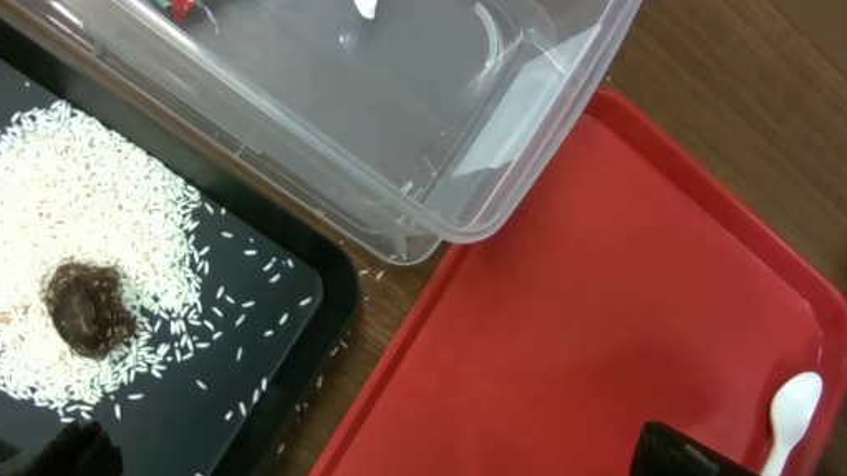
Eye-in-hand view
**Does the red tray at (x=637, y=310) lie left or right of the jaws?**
right

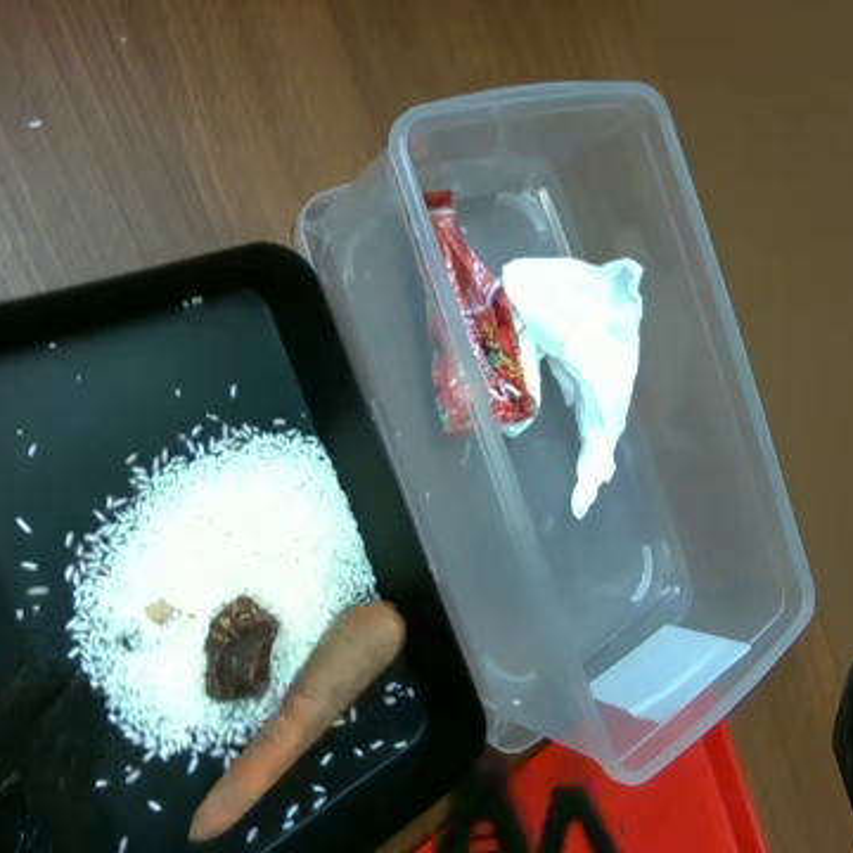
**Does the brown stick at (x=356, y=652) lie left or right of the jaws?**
left

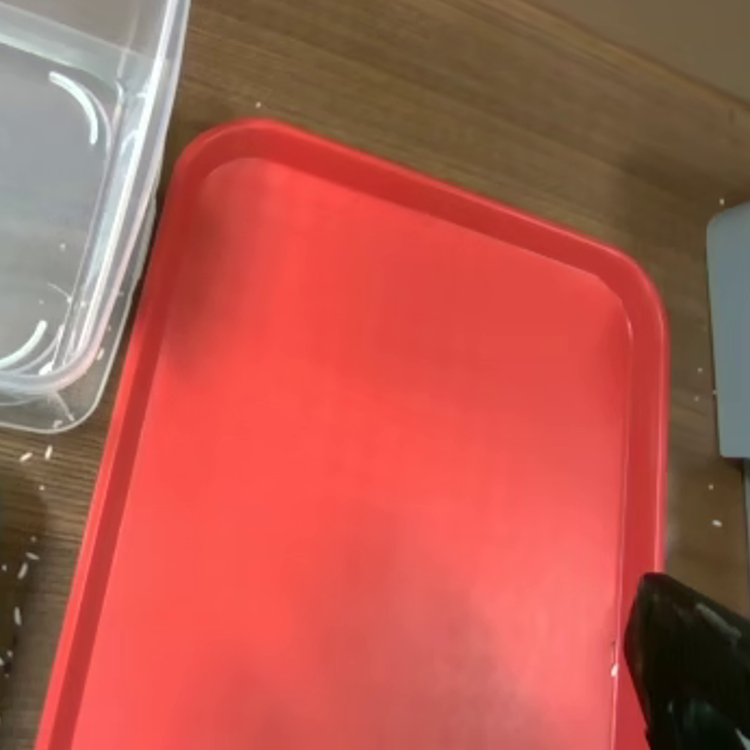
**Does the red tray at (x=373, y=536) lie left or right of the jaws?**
right

